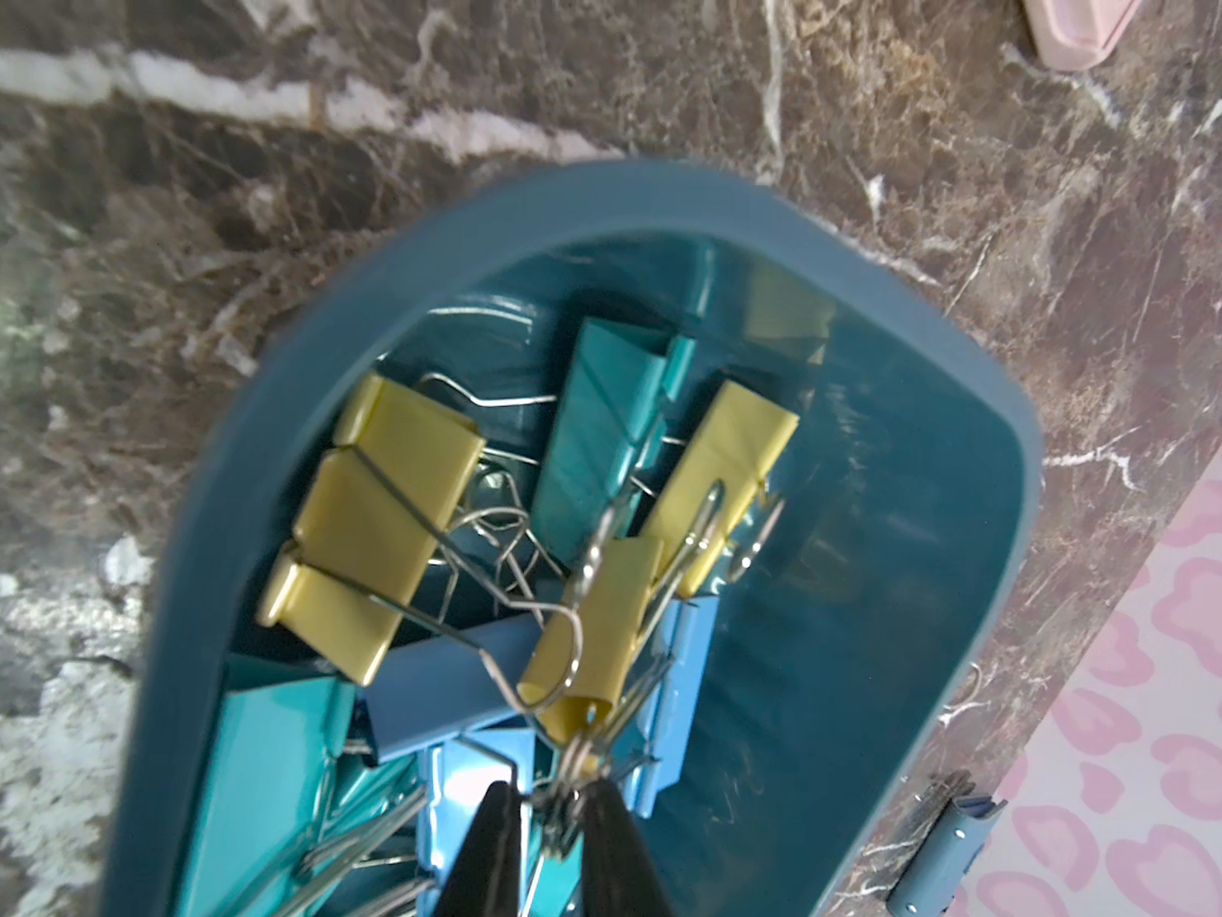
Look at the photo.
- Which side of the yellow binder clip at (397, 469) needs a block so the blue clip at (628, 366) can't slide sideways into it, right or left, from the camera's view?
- Right
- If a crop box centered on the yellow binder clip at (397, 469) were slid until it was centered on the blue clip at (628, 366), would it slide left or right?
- Right
